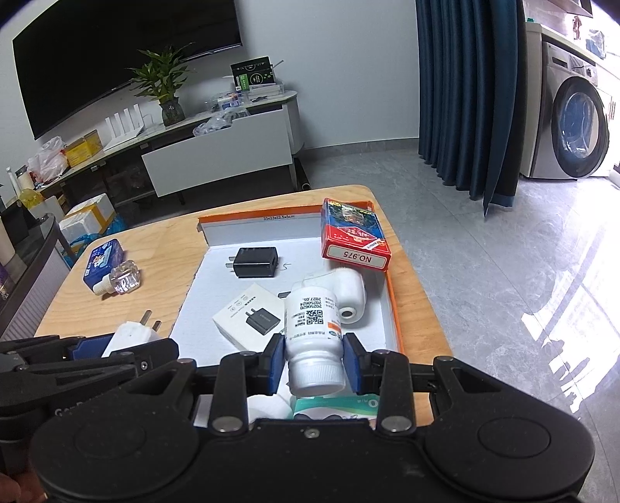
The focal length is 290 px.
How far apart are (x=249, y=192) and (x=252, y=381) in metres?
1.36

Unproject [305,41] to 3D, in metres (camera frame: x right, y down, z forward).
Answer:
(-0.037, -1.144, 1.097)

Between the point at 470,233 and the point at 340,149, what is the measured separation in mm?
935

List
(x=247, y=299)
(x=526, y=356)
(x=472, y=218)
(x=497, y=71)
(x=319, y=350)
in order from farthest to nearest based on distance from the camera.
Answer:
(x=472, y=218), (x=497, y=71), (x=526, y=356), (x=247, y=299), (x=319, y=350)

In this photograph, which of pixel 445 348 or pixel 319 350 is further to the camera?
pixel 445 348

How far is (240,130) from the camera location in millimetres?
976

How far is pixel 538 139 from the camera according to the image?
1054mm

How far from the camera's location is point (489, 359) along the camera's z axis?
0.60 m

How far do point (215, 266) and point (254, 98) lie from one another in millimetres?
1072

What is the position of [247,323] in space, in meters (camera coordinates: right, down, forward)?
(-0.058, 0.045, 0.248)

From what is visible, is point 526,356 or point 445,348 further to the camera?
point 526,356

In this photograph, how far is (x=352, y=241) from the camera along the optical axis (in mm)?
243

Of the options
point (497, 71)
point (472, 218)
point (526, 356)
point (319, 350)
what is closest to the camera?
point (319, 350)

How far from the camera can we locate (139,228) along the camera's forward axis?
1.596 ft

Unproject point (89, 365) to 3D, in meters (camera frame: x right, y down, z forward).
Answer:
(-0.104, 0.043, 0.100)

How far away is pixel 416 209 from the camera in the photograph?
1096mm

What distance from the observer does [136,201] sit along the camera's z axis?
134.5 centimetres

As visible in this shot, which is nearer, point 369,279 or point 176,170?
point 369,279

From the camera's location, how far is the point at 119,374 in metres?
0.10

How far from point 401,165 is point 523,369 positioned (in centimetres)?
118.9

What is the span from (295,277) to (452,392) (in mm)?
264

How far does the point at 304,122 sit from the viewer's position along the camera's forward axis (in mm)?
1430

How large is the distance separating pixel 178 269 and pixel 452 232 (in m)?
0.93
